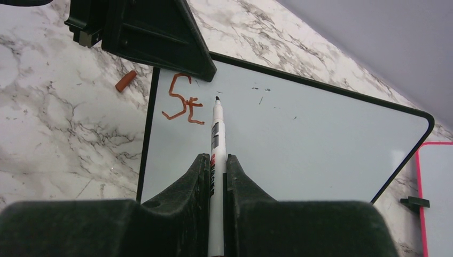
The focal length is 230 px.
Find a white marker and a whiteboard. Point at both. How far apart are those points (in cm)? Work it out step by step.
White marker: pixel (216, 243), depth ≈ 10.2 cm
Whiteboard: pixel (321, 144), depth ≈ 25.0 cm
Difference in the image plane ≈ 11.2 cm
Depth difference = 25.0 - 10.2 = 14.8 cm
Straight-line distance = sqrt(difference in the image plane^2 + depth difference^2) = sqrt(11.2^2 + 14.8^2) = 18.6 cm
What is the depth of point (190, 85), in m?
0.207
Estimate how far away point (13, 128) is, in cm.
29.8
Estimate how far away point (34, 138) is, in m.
0.300
